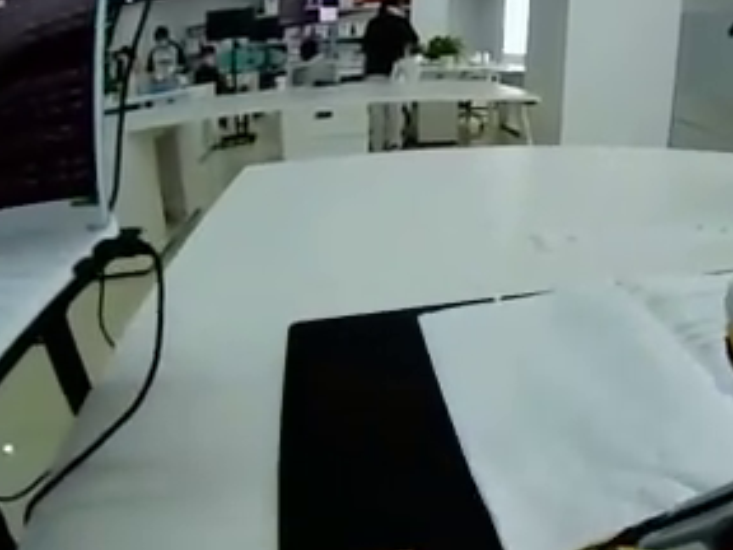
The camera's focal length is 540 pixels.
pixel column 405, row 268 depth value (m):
0.557
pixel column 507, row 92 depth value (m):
2.614
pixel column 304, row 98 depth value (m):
2.588
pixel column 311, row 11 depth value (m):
4.815
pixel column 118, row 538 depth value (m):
0.264
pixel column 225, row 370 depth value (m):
0.415
